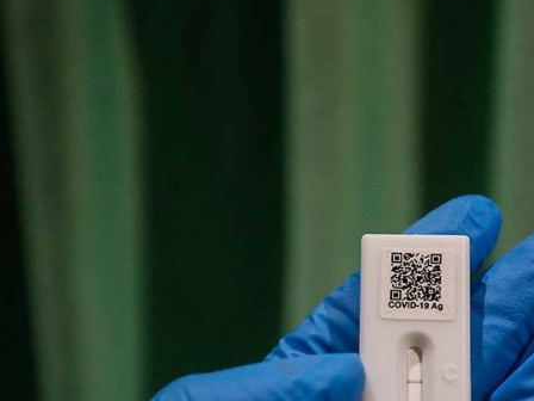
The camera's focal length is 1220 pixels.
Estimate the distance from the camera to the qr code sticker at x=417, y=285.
246 millimetres.
